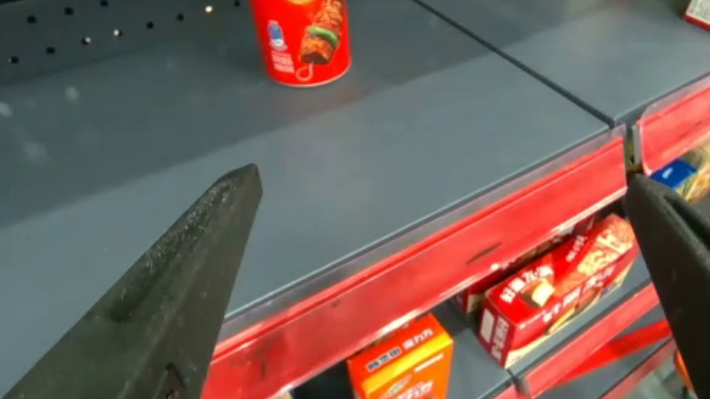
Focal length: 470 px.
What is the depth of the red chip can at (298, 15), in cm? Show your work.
True size ≈ 6.3 cm
Edges: (255, 19), (346, 12)
Apparent size = √((346 − 255)² + (19 − 12)²) = 91 px
Distance from the camera = focal length × true size / apparent size = 470 × 6.3 / 91 = 32.5 cm
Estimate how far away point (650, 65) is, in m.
0.37
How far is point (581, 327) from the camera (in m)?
0.68
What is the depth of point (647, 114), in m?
0.33
